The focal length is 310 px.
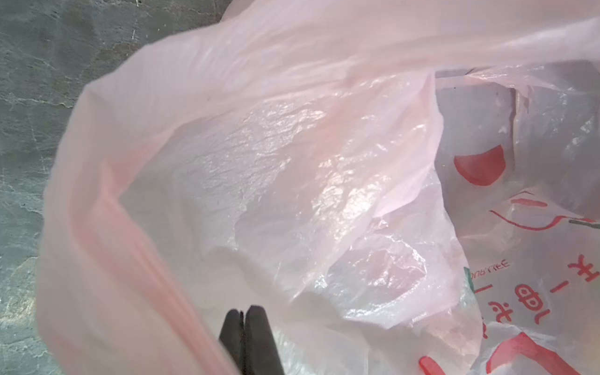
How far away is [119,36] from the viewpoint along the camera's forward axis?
0.541ft

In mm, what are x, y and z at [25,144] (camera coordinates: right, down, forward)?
(-152, -22, 148)

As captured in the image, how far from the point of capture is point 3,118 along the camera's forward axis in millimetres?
142

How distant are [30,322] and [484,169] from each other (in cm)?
35.4

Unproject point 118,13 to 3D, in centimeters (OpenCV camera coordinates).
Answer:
(-10.8, -9.7, 16.3)

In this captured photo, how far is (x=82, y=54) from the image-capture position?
157 millimetres

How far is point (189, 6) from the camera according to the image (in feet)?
0.597

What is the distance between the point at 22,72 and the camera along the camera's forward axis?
0.144 meters

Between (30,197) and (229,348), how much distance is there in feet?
0.508

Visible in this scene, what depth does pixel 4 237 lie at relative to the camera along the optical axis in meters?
0.149

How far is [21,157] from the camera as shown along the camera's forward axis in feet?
0.487

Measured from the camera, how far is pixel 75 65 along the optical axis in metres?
0.156

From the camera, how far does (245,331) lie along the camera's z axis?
84mm

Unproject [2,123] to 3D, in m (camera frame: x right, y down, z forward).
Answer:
(-0.161, -0.032, 0.142)
